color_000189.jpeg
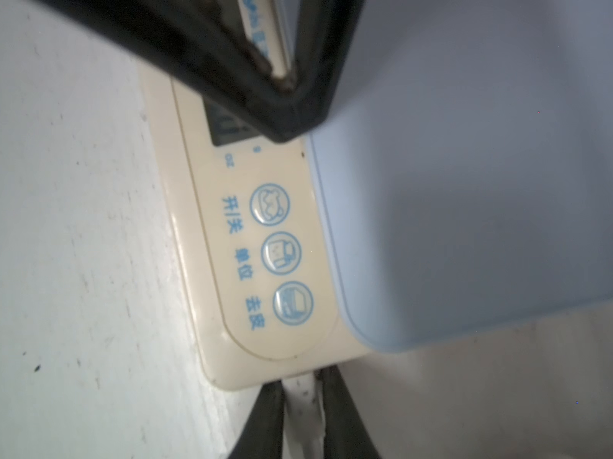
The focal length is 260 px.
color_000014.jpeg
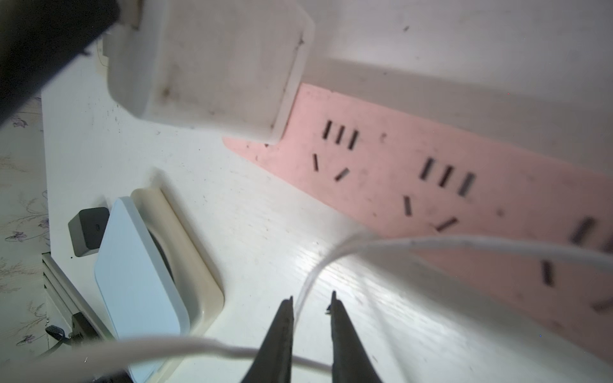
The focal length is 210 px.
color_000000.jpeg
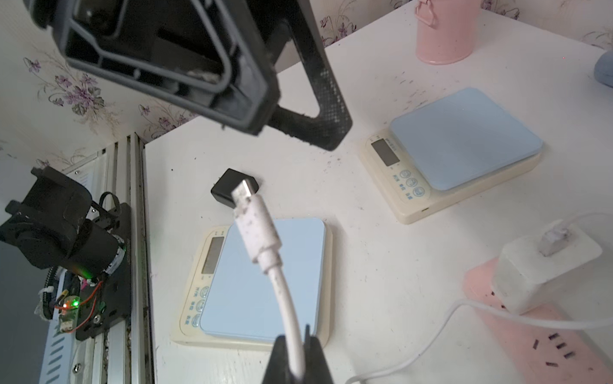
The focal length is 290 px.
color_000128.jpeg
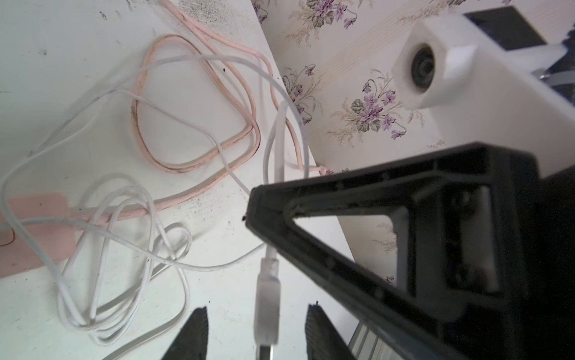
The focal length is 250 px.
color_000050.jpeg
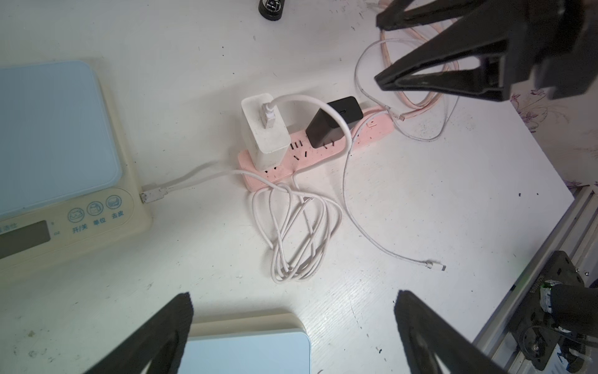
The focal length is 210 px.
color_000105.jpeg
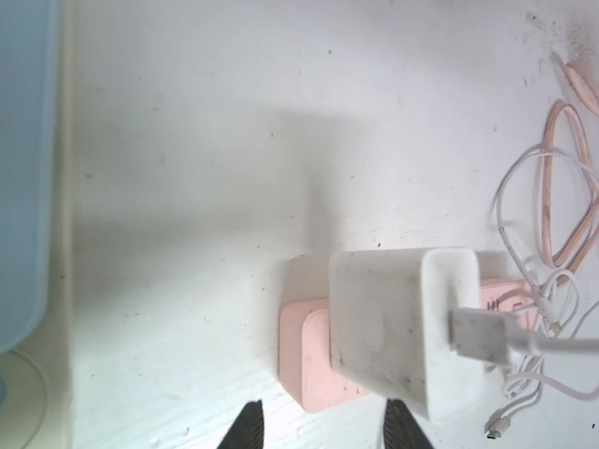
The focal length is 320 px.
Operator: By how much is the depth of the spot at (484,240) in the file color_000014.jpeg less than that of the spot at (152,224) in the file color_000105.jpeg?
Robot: 6.8 cm
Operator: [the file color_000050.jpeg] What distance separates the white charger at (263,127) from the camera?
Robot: 19.1 cm
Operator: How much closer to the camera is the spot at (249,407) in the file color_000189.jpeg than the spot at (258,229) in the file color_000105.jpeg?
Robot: 6.2 cm
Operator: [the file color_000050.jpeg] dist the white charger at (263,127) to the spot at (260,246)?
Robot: 13.0 cm
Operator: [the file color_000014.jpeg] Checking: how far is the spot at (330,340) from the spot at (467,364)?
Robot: 7.0 cm
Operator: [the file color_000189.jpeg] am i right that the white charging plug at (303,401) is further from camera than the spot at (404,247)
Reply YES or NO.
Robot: YES
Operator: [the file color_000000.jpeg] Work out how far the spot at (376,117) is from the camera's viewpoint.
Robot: 46.1 cm
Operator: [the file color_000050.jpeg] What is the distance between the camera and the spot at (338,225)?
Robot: 27.7 cm
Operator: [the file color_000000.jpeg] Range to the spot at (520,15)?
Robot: 53.2 cm
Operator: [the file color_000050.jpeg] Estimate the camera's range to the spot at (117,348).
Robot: 6.5 cm
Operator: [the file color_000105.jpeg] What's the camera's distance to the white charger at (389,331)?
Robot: 10.8 cm
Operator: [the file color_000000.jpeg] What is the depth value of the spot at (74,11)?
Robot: 8.9 cm
